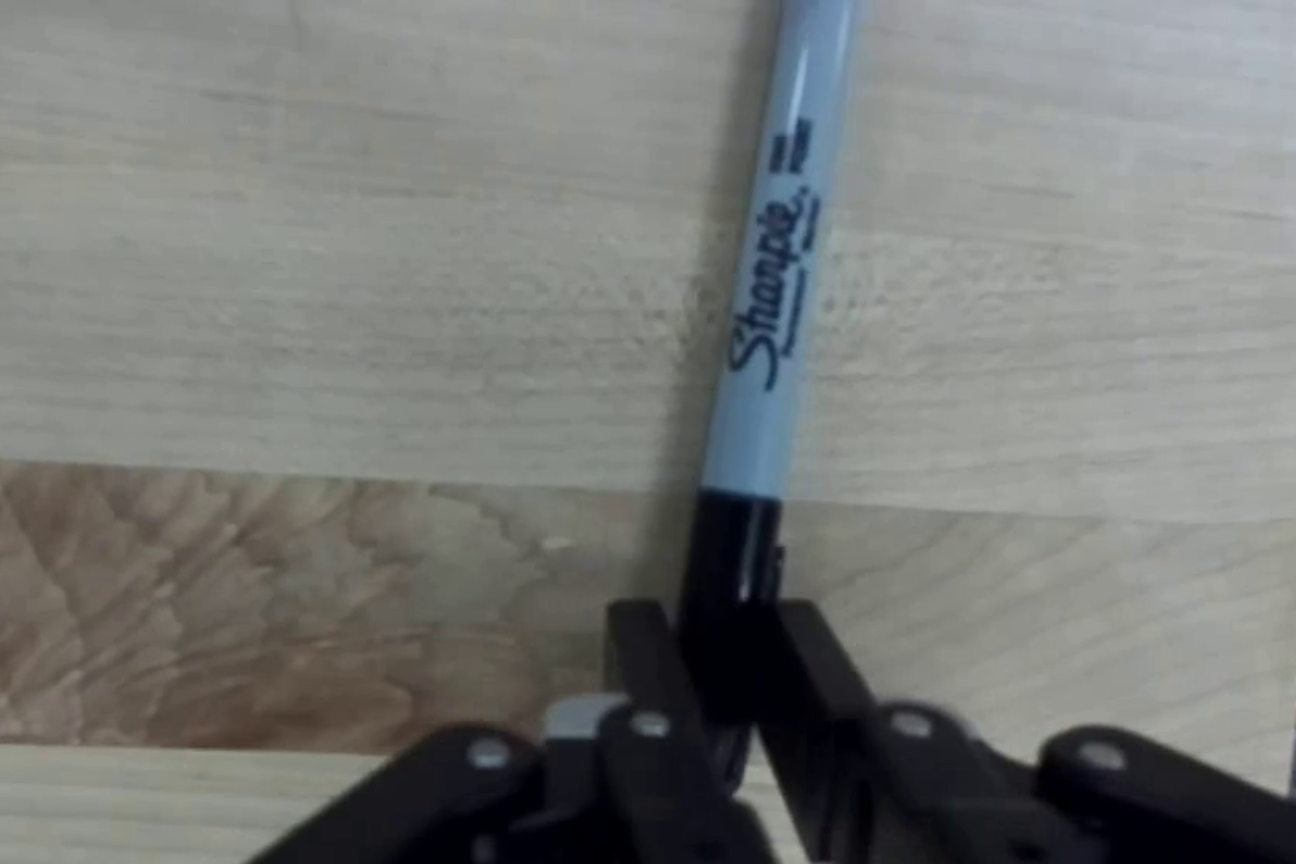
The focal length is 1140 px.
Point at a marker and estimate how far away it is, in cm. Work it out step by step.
Pixel: (732, 577)
Opposite edges: (730, 333), (808, 346)
Apparent span = √((808 − 730)² + (346 − 333)²) = 79 px
Real span ≈ 1.2 cm
Distance from the camera = focal length × real span ÷ apparent span = 1140 × 1.2 ÷ 79 = 17.3 cm
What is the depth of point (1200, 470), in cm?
18.6
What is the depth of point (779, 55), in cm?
16.7
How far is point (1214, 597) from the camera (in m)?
0.19
